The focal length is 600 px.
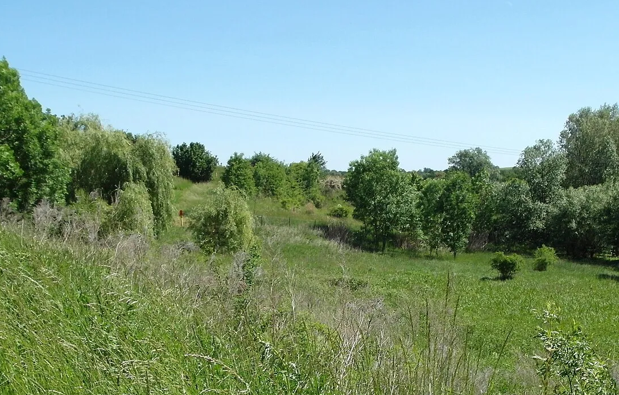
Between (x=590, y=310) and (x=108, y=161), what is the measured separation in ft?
63.2

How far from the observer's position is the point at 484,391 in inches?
163

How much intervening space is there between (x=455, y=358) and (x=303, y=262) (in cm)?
855

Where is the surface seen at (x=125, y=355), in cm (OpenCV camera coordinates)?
(-105, 92, 355)

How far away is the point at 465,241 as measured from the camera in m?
36.6

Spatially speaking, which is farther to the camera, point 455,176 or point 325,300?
point 455,176

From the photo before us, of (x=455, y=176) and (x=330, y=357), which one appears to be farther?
(x=455, y=176)

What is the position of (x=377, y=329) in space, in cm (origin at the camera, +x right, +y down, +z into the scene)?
(52, 100, 445)

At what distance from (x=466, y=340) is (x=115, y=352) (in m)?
2.51

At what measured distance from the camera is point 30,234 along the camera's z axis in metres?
8.64

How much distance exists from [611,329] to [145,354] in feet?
50.9

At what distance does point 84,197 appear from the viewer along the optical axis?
21.9 m

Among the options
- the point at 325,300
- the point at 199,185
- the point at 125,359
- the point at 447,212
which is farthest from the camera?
the point at 199,185

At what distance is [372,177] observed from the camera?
123ft

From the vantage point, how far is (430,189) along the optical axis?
37835 millimetres

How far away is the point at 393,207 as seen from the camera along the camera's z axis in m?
36.3

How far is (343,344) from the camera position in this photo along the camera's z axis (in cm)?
404

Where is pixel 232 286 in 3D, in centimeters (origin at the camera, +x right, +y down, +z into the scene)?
(-67, 81, 545)

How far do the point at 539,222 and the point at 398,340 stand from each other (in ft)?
120

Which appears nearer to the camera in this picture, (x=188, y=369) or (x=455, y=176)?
(x=188, y=369)

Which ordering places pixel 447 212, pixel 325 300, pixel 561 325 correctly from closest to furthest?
pixel 325 300 < pixel 561 325 < pixel 447 212

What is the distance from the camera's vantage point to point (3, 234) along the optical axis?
8022mm

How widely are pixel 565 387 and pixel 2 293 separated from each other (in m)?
4.43
